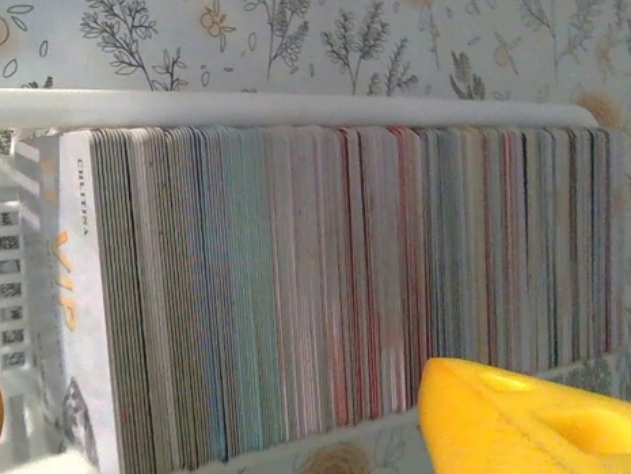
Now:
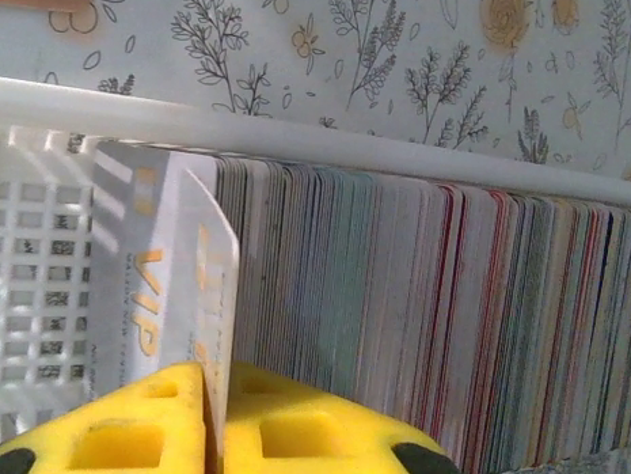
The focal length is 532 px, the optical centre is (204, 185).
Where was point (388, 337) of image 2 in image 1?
[305, 274]
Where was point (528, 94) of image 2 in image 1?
[453, 38]
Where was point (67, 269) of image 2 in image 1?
[16, 262]
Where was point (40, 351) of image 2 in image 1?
[2, 340]
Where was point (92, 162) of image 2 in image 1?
[24, 160]
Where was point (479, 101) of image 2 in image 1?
[403, 52]
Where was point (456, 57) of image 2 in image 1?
[371, 14]
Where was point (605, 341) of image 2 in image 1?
[543, 257]
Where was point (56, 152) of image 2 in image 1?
out of view
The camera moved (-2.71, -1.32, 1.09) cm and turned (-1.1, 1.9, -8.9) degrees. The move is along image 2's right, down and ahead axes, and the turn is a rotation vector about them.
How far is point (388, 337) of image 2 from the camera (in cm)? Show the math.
Same point in image 1: (305, 274)
Lens distortion: small
Corrected for the turn = (305, 274) rotated by (1.1, -1.9, 8.9) degrees = (273, 276)
Shift in x = 273 − 388 = -115 px
Pixels from centre = 273 − 204 = 69 px
Depth = (focal length × move right − pixels from centre × move ahead) ÷ shift = (532 × (-2.71) − 69 × 1.09) ÷ (-115) = (-1441.72 − 75.21) ÷ (-115) = -1516.93 ÷ (-115) = 13.2 cm
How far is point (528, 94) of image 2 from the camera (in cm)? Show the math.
Same point in image 1: (453, 38)
Lens distortion: small
Corrected for the turn = (453, 38) rotated by (1.1, -1.9, 8.9) degrees = (453, 68)
Shift in x = 453 − 528 = -75 px
Pixels from centre = 453 − 204 = 249 px
Depth = (focal length × move right − pixels from centre × move ahead) ÷ shift = (532 × (-2.71) − 249 × 1.09) ÷ (-75) = (-1441.72 − 271.41) ÷ (-75) = -1713.13 ÷ (-75) = 22.8 cm
